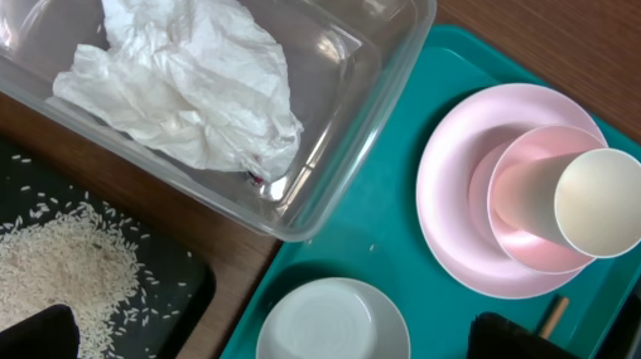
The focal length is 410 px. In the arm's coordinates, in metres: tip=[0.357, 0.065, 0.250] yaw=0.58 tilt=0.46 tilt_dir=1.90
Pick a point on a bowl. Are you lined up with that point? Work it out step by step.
Bowl: at (333, 344)
Spot straight below the gripper: (236, 219)
Error right in the image: about 0.085 m
Error up in the image: about -0.111 m
Image right, in the arm's axes = (cos(yaw), sin(yaw)) = (cos(0.58), sin(0.58)) = (0.836, 0.548)
Image up, in the arm's axes = (-sin(yaw), cos(yaw)) = (-0.548, 0.836)
Move = error right * image right + error up * image up = 0.085 * (0.836, 0.548) + (-0.111) * (-0.548, 0.836) = (0.132, -0.046) m
Target = tip + move = (0.357, 0.065) + (0.132, -0.046) = (0.489, 0.019) m
Distance to move = sqrt(0.132^2 + (-0.046)^2) = 0.140 m
Lined up (within 0.02 m)? 0.140 >= 0.02, so no
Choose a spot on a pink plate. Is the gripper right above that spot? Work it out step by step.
Pink plate: at (514, 107)
Spot straight below the gripper: (236, 219)
Error right in the image: about 0.244 m
Error up in the image: about 0.101 m
Image right, in the arm's axes = (cos(yaw), sin(yaw)) = (cos(0.58), sin(0.58)) = (0.836, 0.548)
Image up, in the arm's axes = (-sin(yaw), cos(yaw)) = (-0.548, 0.836)
Move = error right * image right + error up * image up = 0.244 * (0.836, 0.548) + 0.101 * (-0.548, 0.836) = (0.149, 0.218) m
Target = tip + move = (0.357, 0.065) + (0.149, 0.218) = (0.506, 0.283) m
Distance to move = sqrt(0.149^2 + 0.218^2) = 0.264 m
Lined up (within 0.02 m)? 0.264 >= 0.02, so no
